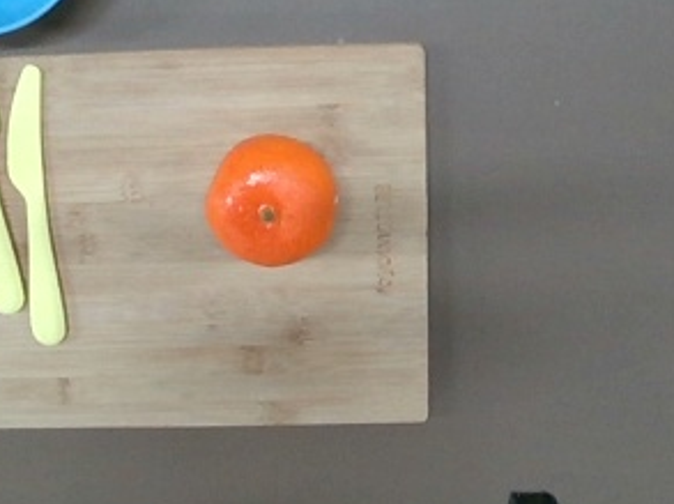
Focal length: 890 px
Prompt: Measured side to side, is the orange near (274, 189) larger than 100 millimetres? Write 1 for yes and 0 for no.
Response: 0

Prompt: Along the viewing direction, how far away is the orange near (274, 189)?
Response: about 479 millimetres

